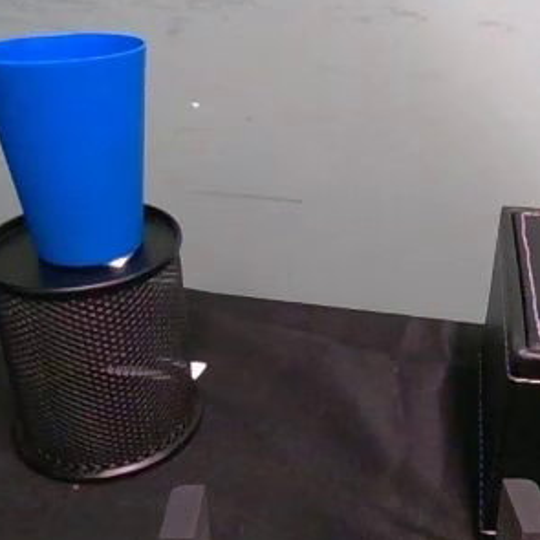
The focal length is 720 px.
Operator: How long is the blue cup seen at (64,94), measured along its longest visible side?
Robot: 9.4 cm end to end.
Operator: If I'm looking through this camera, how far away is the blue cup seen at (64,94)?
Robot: I'd estimate 24.6 cm.
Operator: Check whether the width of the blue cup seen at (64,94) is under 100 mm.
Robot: yes
